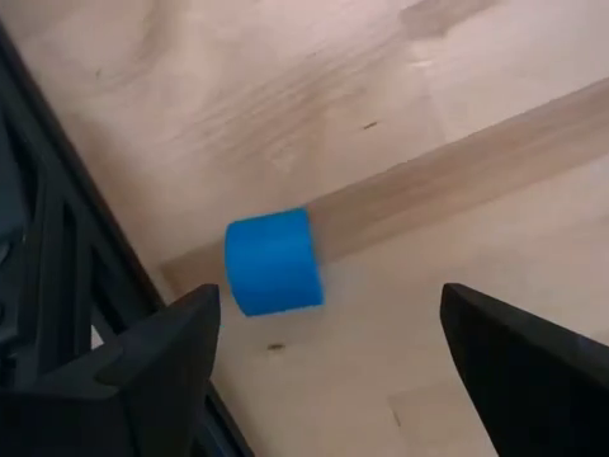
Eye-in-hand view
[request] distance from camera to point (541,108)?
[reply] 0.141 m
[request] Please report the distance between the lens and the dark frame strut seen at (19,241).
[reply] 0.117 m
[request] Answer this for the image: point (515,60) closer to the camera than point (572,306)? Yes or no?
[reply] Yes
[request] Please estimate how far point (572,306) lies from point (10,357).
[reply] 0.192 m
